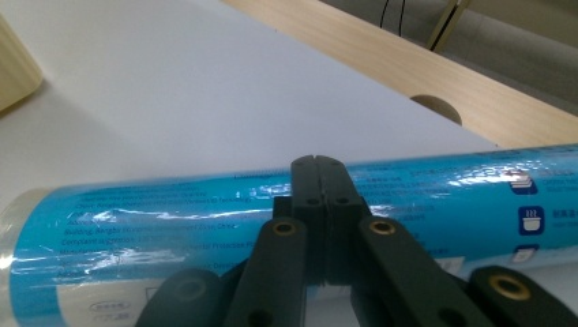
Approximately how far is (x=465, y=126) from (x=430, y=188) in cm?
19.2

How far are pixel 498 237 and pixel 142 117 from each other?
207 millimetres

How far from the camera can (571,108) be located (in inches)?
46.82

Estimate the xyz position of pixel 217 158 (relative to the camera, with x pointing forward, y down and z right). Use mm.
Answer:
(190, -3, -45)

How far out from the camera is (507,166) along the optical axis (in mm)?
99

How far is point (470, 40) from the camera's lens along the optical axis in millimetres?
1379

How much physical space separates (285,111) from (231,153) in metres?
0.052

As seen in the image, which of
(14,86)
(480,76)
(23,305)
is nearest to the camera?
(23,305)

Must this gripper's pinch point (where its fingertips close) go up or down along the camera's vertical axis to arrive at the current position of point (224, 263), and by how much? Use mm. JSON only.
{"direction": "down", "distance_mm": 22}

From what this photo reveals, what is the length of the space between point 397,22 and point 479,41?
0.392 meters

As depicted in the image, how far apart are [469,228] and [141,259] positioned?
0.323 feet

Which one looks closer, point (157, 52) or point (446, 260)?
point (446, 260)

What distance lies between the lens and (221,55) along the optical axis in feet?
0.797

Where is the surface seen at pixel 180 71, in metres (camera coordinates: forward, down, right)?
(0.230, -0.071, -0.084)

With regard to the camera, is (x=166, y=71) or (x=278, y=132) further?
(x=166, y=71)

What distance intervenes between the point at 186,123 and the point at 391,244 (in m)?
0.175

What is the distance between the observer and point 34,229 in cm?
8.4

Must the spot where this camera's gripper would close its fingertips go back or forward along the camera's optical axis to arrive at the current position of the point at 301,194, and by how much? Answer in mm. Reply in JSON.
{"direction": "back", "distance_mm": 31}

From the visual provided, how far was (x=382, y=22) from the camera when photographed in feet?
4.606

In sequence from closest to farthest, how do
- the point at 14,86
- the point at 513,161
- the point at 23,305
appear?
the point at 23,305 < the point at 513,161 < the point at 14,86

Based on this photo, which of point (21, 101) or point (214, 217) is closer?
point (214, 217)

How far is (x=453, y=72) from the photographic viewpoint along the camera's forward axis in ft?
0.938

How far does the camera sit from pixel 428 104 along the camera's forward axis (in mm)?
261

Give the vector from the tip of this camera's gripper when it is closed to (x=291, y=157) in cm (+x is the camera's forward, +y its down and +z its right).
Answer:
(8.2, -1.0, -0.7)

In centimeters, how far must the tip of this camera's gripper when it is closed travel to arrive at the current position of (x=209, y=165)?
9.5

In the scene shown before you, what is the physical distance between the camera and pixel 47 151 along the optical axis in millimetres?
183

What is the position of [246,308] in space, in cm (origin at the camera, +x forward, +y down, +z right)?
(4.9, 2.4, -0.7)
